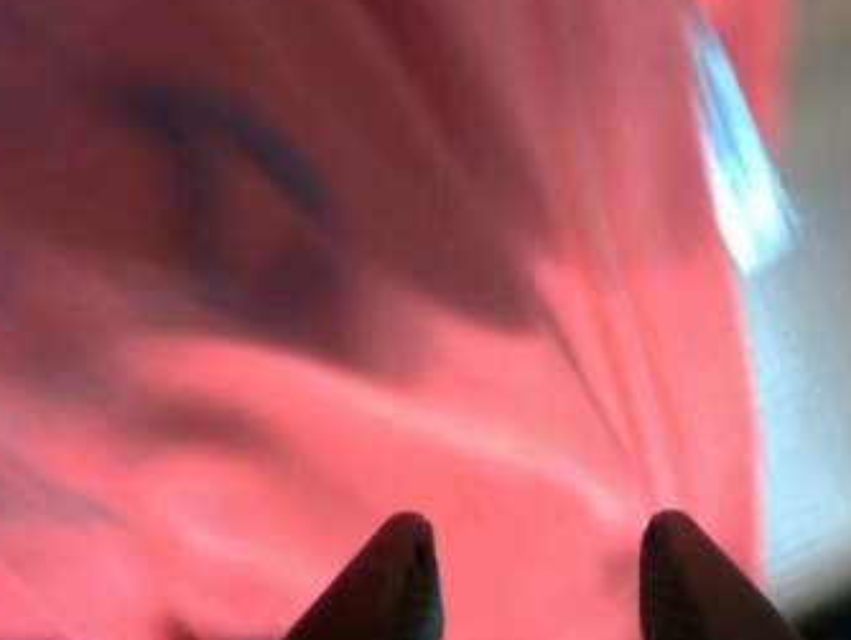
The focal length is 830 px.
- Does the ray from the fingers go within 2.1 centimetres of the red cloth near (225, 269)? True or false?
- False.
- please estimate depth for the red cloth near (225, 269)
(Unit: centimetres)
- 12.9 centimetres.
